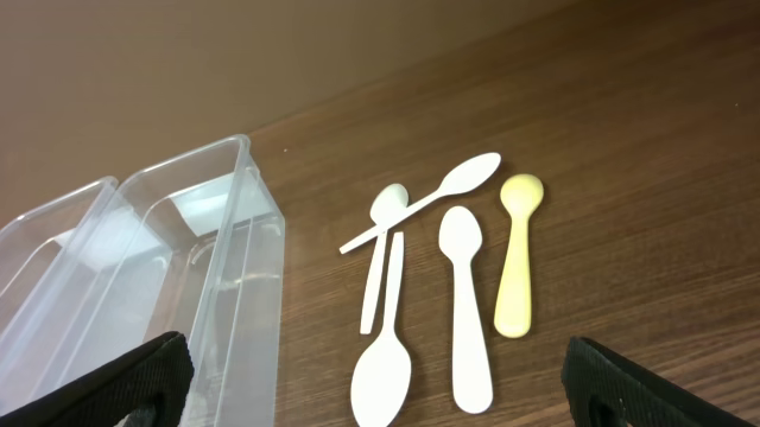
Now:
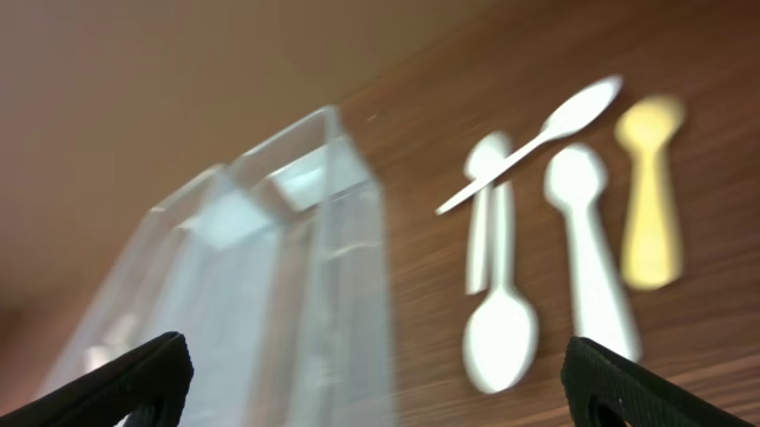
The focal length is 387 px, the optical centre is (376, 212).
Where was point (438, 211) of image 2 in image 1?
[341, 250]
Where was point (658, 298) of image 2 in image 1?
[513, 347]
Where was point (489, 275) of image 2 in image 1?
[380, 317]
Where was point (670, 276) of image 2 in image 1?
[526, 328]
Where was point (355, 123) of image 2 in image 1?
[268, 152]
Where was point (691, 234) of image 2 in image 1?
[544, 292]
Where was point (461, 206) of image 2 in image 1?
[363, 248]
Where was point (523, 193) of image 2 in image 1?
[417, 242]
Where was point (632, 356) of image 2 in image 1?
[491, 397]
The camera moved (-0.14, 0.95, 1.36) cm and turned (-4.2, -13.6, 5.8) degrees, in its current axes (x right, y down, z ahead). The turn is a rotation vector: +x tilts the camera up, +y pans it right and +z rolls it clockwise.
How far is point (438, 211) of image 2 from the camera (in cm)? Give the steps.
Match in image 1: (341, 250)
Lens distortion: small
Corrected for the turn = (341, 250) rotated by (4.2, 13.6, -5.8) degrees = (436, 220)
Shift in y = 220 - 211 = 9 px, too small to triangulate
Estimated depth ~ 33.4 cm
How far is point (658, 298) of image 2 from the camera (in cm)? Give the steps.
Match in image 1: (513, 347)
Lens distortion: small
Corrected for the turn = (513, 347) rotated by (4.2, 13.6, -5.8) degrees = (637, 310)
Shift in x = 637 - 658 = -21 px
Pixels from centre = 637 - 376 = 261 px
Depth = (focal length * move right - pixels from centre * move ahead) / shift = (387 * (-0.14) - 261 * 1.36) / (-21) = (-54.18 - 354.96) / (-21) = -409.14 / (-21) = 19.5 cm
